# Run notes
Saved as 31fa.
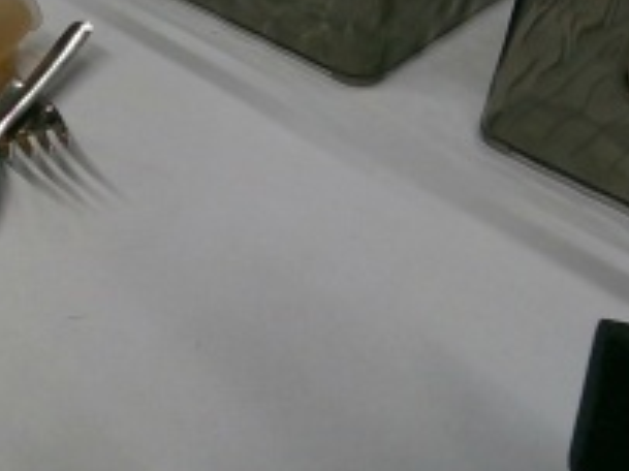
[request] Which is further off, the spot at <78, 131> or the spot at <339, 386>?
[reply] spot at <78, 131>
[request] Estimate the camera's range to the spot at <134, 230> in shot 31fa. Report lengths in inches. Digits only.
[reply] 7.4
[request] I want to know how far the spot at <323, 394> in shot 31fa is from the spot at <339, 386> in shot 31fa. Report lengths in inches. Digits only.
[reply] 0.2
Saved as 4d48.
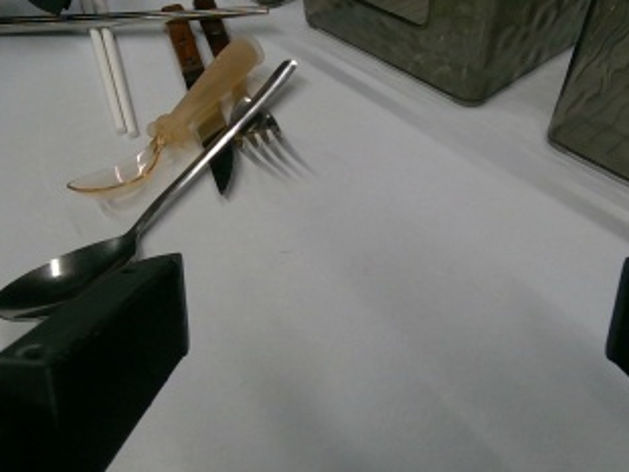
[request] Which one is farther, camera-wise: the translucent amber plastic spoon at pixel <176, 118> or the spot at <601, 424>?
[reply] translucent amber plastic spoon at pixel <176, 118>
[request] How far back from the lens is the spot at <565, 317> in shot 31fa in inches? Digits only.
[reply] 7.1
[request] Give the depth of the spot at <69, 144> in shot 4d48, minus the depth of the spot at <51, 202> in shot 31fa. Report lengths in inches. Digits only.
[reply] 1.8
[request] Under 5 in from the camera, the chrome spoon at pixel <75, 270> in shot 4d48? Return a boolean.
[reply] False
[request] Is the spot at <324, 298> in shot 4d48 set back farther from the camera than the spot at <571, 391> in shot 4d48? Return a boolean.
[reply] True
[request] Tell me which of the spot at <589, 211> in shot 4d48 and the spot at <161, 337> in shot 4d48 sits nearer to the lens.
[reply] spot at <161, 337> in shot 4d48
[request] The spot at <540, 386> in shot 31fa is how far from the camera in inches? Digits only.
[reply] 6.5
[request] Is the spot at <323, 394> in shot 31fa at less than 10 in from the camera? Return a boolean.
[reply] True
